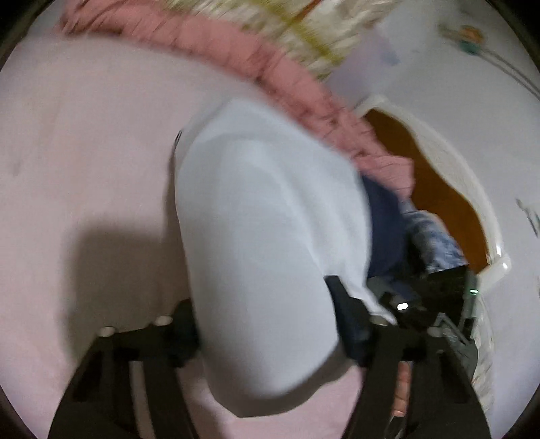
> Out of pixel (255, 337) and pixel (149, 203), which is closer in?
pixel (255, 337)
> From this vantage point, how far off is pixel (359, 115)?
1.278 m
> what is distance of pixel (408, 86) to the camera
1.010 m
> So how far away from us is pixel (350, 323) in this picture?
0.077 m
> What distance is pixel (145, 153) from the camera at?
0.188 m
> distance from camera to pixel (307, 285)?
0.088 m
